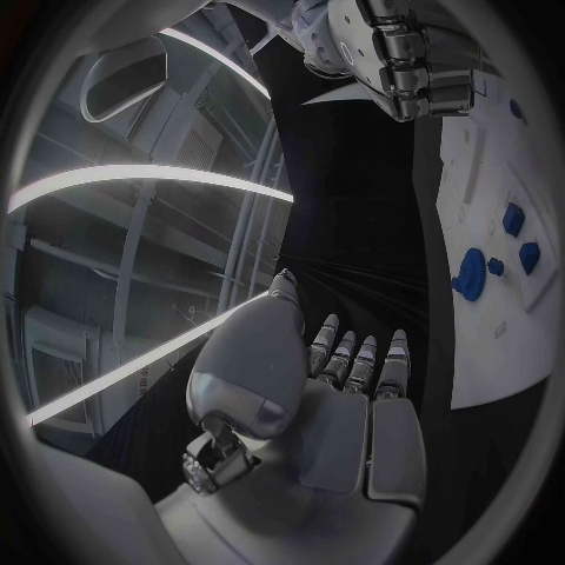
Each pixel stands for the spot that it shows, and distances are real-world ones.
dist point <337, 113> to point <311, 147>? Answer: approximately 41 centimeters
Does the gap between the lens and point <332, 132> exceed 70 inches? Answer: no
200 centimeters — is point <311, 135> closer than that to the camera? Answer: yes
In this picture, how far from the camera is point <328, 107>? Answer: approximately 88 centimeters
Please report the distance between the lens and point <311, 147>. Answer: approximately 126 centimeters
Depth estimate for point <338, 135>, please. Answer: approximately 104 centimeters
